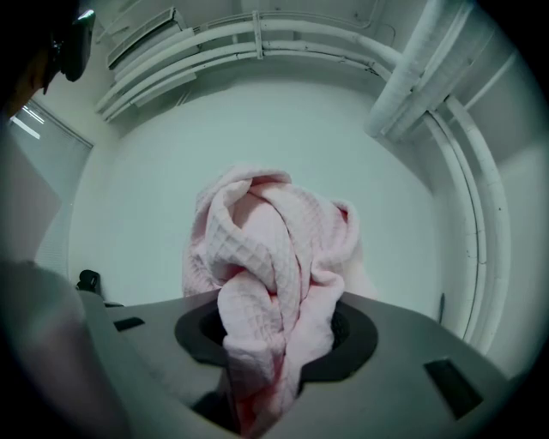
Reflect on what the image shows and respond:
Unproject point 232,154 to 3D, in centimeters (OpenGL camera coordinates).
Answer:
(-23.9, 35.7, -66.2)

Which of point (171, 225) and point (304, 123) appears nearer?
point (171, 225)

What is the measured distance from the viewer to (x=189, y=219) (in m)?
0.595

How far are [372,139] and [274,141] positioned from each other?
68.1 cm

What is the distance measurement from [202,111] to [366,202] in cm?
132.4

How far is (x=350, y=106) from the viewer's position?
0.753 meters

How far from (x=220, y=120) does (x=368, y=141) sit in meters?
1.012

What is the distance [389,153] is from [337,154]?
1.429 feet

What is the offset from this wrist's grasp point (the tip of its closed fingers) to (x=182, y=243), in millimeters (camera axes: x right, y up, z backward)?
(-467, -75, -463)

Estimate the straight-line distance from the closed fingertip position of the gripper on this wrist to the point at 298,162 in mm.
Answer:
650

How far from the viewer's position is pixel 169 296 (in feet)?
1.685

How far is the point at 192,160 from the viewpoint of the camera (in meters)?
0.669

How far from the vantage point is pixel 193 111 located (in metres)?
0.789

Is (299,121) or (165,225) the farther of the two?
(299,121)

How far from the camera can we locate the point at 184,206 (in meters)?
0.610

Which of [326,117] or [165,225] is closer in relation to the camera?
[165,225]

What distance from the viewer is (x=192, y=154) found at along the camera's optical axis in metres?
0.679

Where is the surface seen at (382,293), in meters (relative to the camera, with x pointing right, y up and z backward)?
(0.540, -0.381, -0.493)

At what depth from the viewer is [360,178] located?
2.030 ft

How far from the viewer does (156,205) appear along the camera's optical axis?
0.620 m

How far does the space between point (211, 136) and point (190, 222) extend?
559 mm

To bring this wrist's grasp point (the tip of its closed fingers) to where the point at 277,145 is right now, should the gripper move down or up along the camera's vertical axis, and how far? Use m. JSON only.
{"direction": "up", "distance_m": 0.463}

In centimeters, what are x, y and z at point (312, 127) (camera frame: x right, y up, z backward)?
(23.1, 57.1, -69.6)

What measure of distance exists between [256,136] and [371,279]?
987mm

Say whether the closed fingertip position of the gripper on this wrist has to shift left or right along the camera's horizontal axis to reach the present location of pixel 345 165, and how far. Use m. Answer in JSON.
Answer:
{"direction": "right", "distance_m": 0.391}
